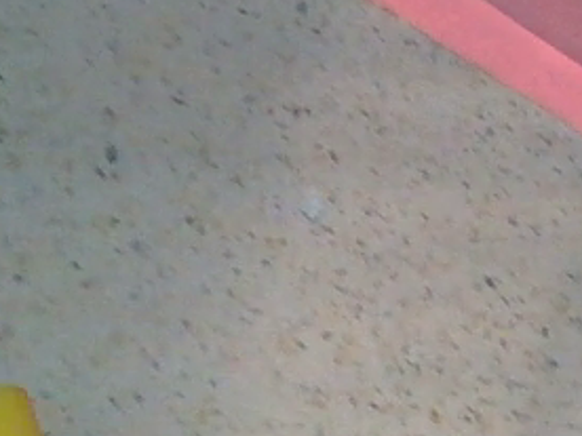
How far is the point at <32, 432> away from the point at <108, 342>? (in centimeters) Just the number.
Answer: 13.6
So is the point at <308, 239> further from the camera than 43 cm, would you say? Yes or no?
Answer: No.
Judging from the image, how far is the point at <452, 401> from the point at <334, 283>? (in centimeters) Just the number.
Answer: 5.7
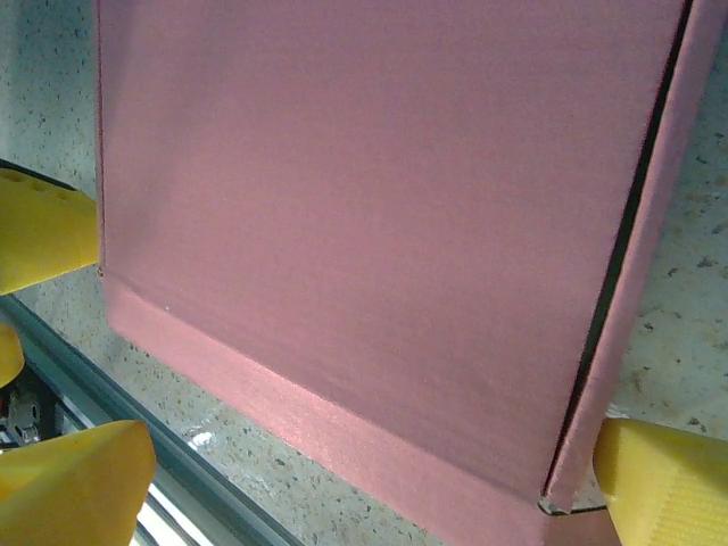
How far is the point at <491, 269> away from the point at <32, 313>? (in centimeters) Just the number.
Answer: 37.5
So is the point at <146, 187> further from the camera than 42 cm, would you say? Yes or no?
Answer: No.
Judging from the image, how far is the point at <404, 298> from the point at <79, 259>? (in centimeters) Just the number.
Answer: 16.8
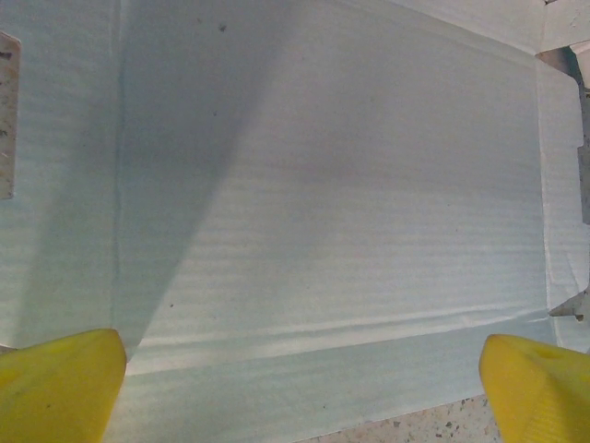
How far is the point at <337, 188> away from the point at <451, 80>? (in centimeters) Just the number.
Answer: 7.8
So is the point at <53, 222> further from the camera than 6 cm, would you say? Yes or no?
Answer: Yes.
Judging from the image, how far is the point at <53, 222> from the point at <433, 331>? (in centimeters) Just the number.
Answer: 13.5
